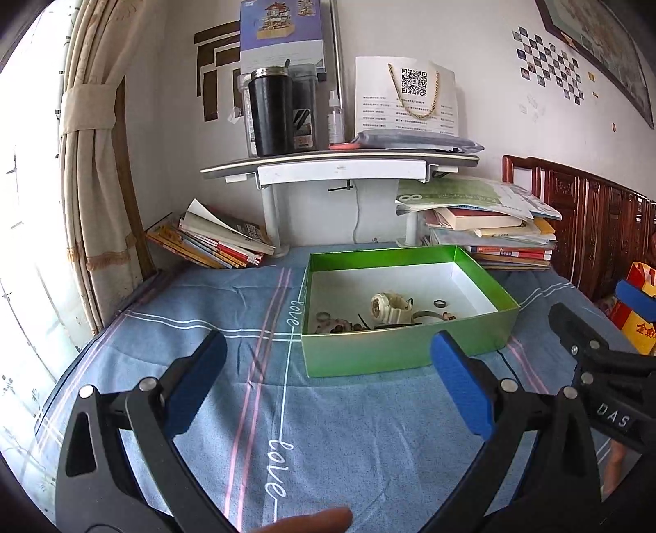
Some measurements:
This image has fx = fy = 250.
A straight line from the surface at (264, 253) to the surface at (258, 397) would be 354 millimetres long.
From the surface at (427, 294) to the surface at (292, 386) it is 276 millimetres.
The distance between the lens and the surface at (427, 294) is 415 millimetres.
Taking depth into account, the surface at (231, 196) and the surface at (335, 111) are 360 millimetres apart.
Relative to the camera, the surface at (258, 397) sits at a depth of 255 millimetres.
